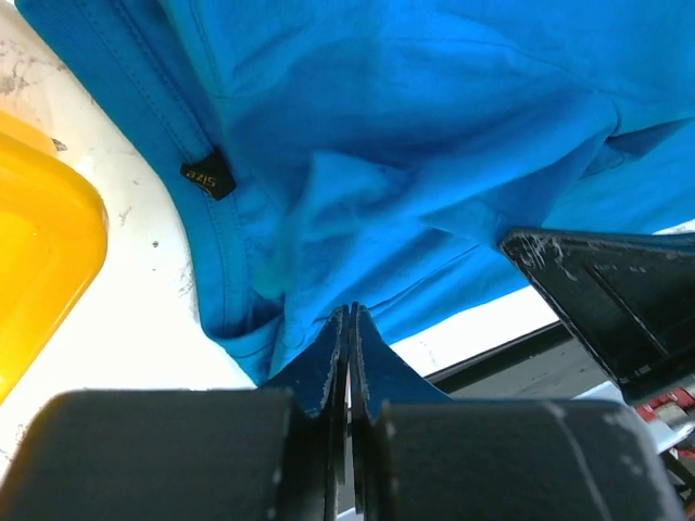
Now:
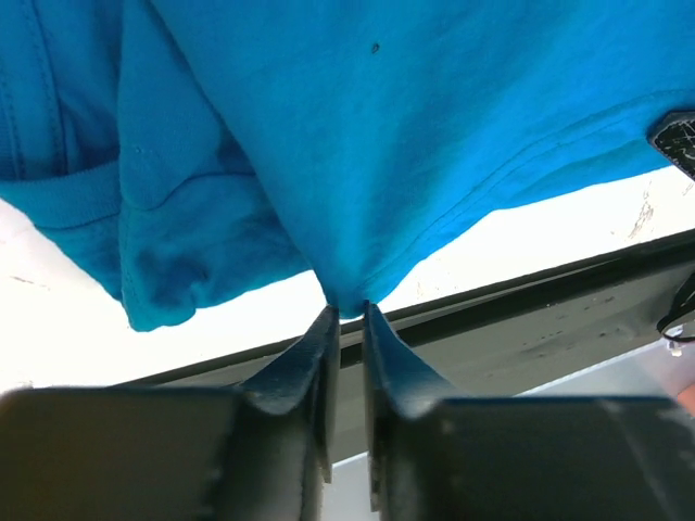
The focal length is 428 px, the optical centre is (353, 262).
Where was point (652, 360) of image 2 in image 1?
hidden
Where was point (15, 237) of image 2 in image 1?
[212, 359]
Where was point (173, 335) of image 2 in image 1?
hidden
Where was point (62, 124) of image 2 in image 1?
[246, 308]
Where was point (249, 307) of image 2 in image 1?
hidden
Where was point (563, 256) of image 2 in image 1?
[533, 322]
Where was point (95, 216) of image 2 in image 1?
[258, 348]
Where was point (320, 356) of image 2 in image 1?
on the gripper
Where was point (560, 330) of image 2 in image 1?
[545, 371]
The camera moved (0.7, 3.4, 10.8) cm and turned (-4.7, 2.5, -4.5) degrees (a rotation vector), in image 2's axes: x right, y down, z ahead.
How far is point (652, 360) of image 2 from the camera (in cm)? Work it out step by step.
Match in image 1: hidden, so can't triangulate
Depth by eye ~ 44.6 cm
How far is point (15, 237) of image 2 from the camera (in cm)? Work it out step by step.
Match in image 1: (212, 359)
Lens distortion: small
With the camera's turn undone = (212, 359) rotated by (4.7, -2.5, 4.5) degrees = (187, 312)
Parallax in x = 187 - 15 = 172 px
Pixels from centre = 187 - 353 = -166 px
Depth = (focal length * move right - pixels from centre * move ahead) / parallax = (428 * 0.7 - (-166) * 10.8) / 172 = (299.6 - (-1792.8)) / 172 = 2092.4 / 172 = 12.2 cm
